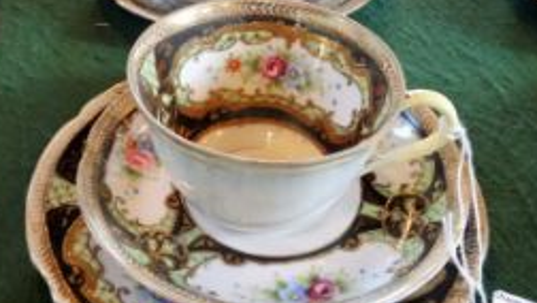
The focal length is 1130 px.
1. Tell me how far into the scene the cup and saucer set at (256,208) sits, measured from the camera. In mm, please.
393 millimeters
